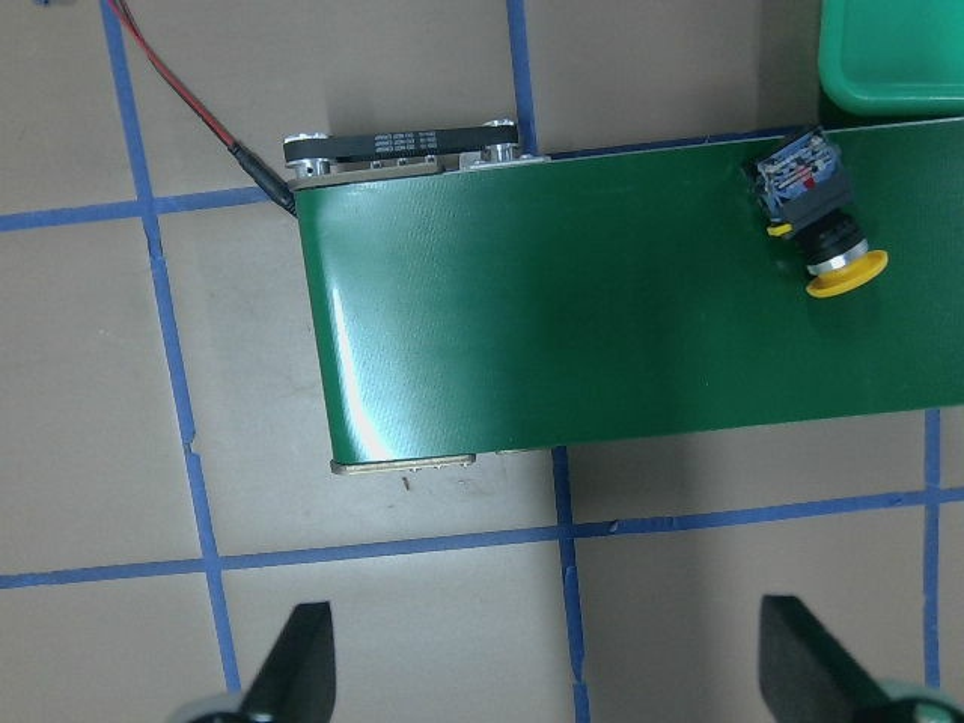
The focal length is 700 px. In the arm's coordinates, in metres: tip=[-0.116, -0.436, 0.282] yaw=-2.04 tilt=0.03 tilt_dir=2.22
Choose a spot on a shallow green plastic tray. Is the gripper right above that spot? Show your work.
Shallow green plastic tray: at (892, 53)
Where the gripper would land: (517, 415)
Gap right in the image ≈ 0.224 m
Gap up in the image ≈ 0.198 m
Image right, in the arm's axes = (cos(yaw), sin(yaw)) = (cos(-2.04), sin(-2.04)) = (-0.452, -0.892)
Image up, in the arm's axes = (-sin(yaw), cos(yaw)) = (0.892, -0.452)
Move = gap right · image right + gap up · image up = 0.224 · (-0.452, -0.892) + 0.198 · (0.892, -0.452) = (0.075, -0.289) m
Goal = tip + move = (-0.116, -0.436) + (0.075, -0.289) = (-0.041, -0.725) m
Distance to move = √(0.075² + (-0.289)²) = 0.299 m
Lined up (within 0.02 m)? 0.299 ≥ 0.02, so no
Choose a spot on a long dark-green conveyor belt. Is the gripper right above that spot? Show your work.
Long dark-green conveyor belt: at (610, 297)
Where the gripper would land: (517, 415)
Gap right in the image ≈ 0.050 m
Gap up in the image ≈ 0.062 m
Image right, in the arm's axes = (cos(yaw), sin(yaw)) = (cos(-2.04), sin(-2.04)) = (-0.452, -0.892)
Image up, in the arm's axes = (-sin(yaw), cos(yaw)) = (0.892, -0.452)
Move = gap right · image right + gap up · image up = 0.050 · (-0.452, -0.892) + 0.062 · (0.892, -0.452) = (0.033, -0.073) m
Goal = tip + move = (-0.116, -0.436) + (0.033, -0.073) = (-0.083, -0.509) m
Distance to move = √(0.033² + (-0.073)²) = 0.080 m
Lined up (within 0.02 m)? 0.080 ≥ 0.02, so no
